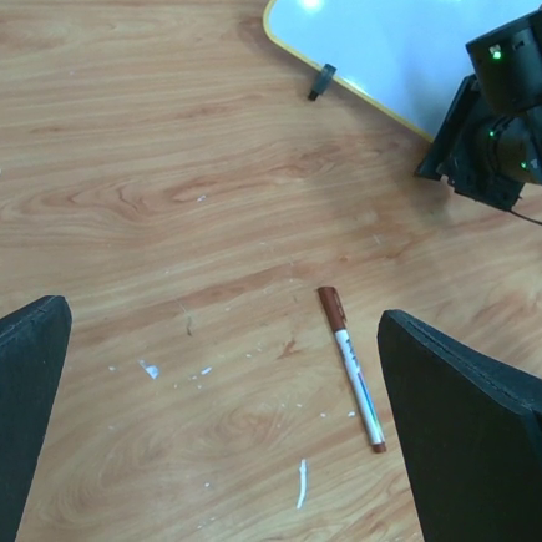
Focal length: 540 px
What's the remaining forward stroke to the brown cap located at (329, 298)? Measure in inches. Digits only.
7.3

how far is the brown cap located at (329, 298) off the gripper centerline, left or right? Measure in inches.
3.5 right

